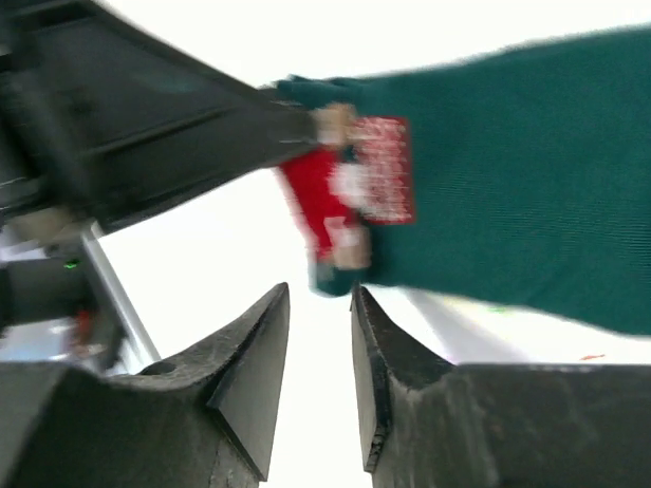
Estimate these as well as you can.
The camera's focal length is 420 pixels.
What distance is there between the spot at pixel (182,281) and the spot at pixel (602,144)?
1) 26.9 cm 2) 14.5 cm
1)

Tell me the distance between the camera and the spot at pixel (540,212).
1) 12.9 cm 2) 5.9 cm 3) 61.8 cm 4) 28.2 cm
1)

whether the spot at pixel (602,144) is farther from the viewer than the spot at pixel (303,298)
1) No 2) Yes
1)

